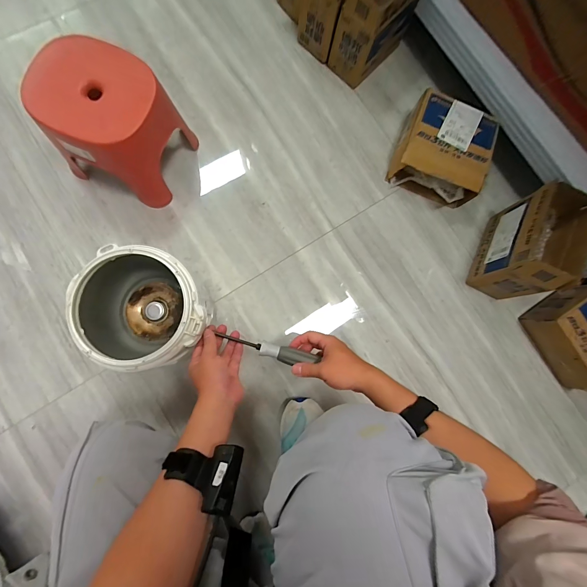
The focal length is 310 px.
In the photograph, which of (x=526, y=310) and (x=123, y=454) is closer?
(x=123, y=454)

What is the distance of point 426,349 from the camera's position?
28.97 inches

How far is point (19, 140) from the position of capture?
0.702m

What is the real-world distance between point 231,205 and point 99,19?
573mm

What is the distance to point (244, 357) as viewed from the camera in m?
0.679

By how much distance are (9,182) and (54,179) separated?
0.095 meters

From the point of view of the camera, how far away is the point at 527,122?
72.4 cm

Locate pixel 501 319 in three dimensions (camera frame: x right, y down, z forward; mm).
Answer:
(531, 67, 785)

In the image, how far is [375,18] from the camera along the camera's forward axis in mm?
639

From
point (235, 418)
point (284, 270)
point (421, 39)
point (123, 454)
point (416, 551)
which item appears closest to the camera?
point (416, 551)

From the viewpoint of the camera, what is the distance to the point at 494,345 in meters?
0.763

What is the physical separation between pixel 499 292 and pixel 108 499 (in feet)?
2.778

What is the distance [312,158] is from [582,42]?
0.552 metres

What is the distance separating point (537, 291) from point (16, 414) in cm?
111.7

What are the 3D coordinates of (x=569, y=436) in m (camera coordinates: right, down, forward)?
(0.661, 0.343, 0.736)

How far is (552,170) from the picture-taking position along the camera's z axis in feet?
2.305

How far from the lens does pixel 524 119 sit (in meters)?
0.728

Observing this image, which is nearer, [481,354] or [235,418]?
[235,418]

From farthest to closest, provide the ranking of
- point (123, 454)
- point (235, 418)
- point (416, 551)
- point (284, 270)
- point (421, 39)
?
point (421, 39)
point (284, 270)
point (235, 418)
point (123, 454)
point (416, 551)

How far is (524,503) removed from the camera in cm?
31.6

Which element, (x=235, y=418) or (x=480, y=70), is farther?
(x=480, y=70)

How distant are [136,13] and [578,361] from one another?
1.336 meters

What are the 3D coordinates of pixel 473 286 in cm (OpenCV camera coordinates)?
(45.4, -1.7, 77.3)
